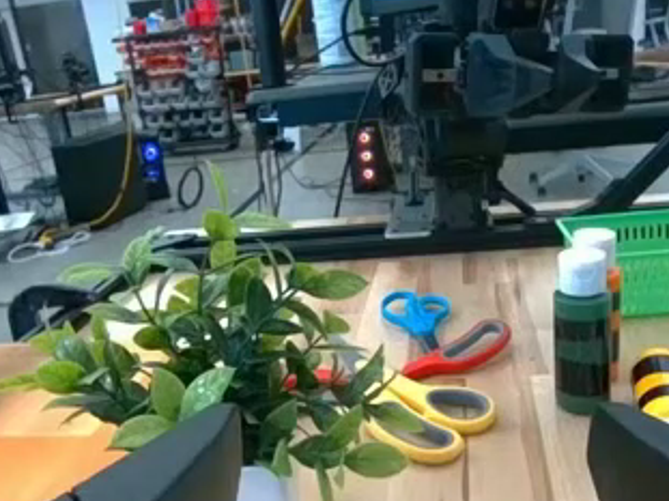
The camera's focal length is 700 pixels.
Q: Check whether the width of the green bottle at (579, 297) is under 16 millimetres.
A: No.
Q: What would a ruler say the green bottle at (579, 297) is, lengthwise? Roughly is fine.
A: About 102 millimetres.
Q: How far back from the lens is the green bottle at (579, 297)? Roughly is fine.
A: About 403 millimetres.
